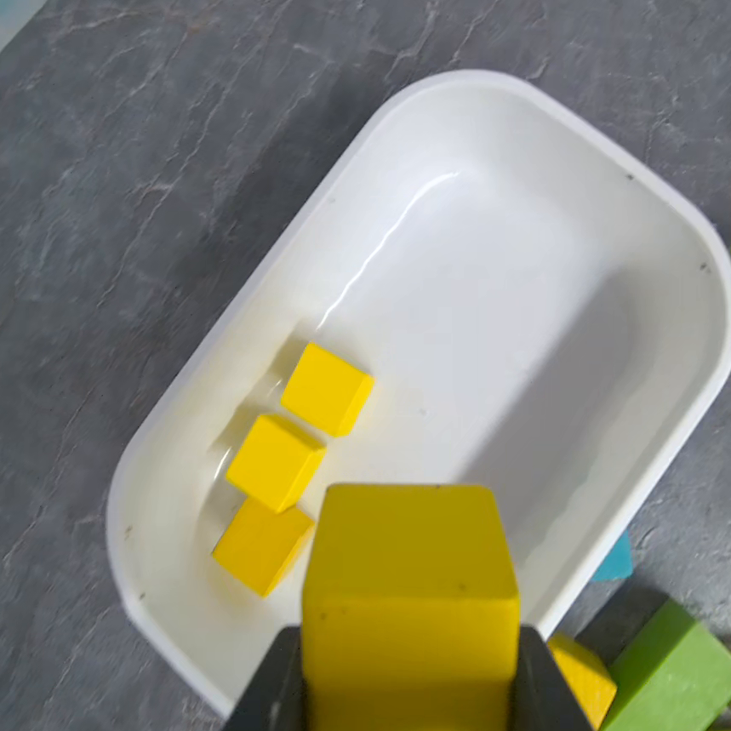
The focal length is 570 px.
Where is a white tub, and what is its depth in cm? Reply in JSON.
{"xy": [693, 391], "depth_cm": 20.7}
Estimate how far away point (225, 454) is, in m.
0.277
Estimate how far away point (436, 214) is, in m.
0.284
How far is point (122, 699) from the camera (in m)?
0.275
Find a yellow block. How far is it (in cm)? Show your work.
Pixel: (410, 603)
Edge pixels: (302, 636), (517, 638)
Size in the image = √((517 - 302)² + (638 - 636)²) = 215 px
Real size ≈ 2.9 cm
Distance = focal length × real size / size in the image = 570 × 2.9 / 215 = 7.7 cm
